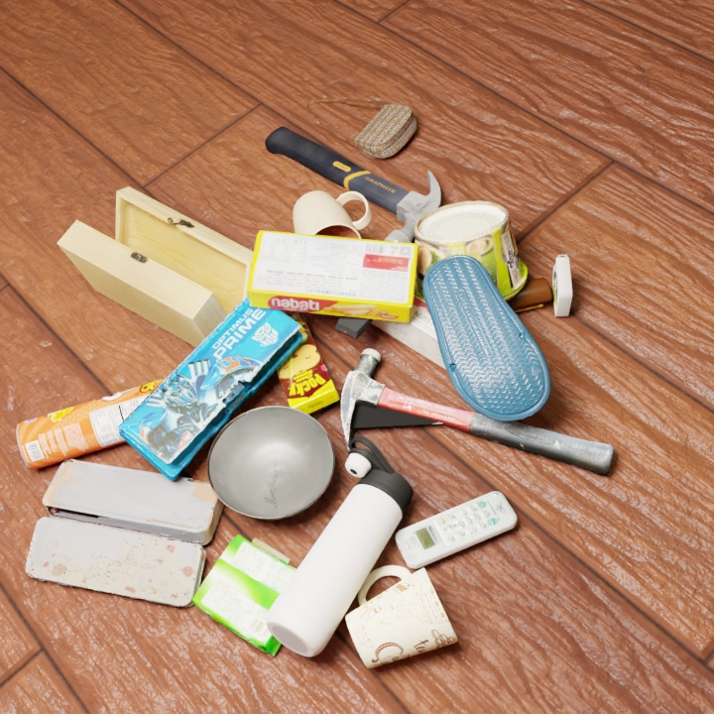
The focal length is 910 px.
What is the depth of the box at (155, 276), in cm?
122.4
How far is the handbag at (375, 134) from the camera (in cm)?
140.5
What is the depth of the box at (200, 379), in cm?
109.8
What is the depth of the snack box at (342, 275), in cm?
111.4
